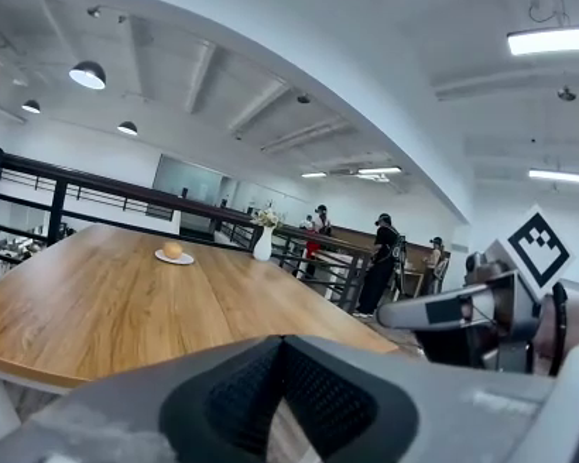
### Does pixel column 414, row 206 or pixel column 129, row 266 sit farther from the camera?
Pixel column 414, row 206 sits farther back.

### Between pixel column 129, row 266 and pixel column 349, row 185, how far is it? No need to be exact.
About 6.2 m.

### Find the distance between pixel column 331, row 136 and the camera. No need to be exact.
4.7 m.

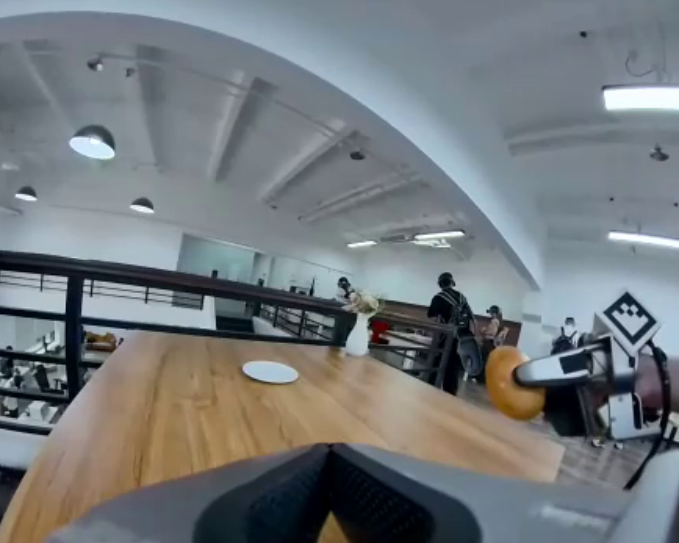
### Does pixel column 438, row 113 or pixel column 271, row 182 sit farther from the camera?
Pixel column 271, row 182 sits farther back.

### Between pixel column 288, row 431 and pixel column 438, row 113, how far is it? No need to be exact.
About 2.4 m.

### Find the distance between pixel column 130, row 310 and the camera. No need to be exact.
4.0 m.

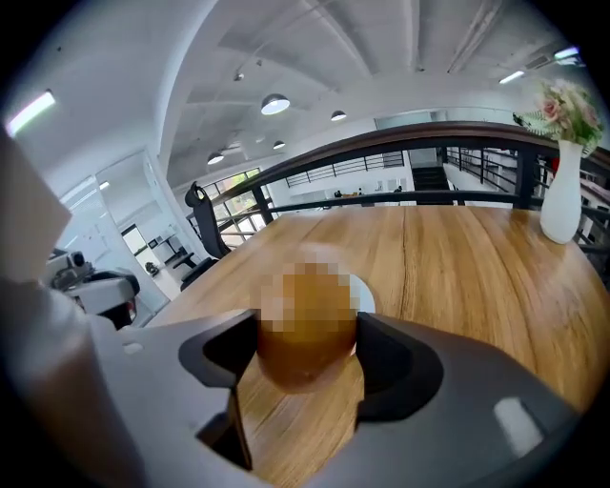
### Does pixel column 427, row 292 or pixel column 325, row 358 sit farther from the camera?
Pixel column 427, row 292 sits farther back.

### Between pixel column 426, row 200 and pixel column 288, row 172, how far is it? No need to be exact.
About 0.6 m.

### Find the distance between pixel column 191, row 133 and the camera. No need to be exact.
3.0 m.

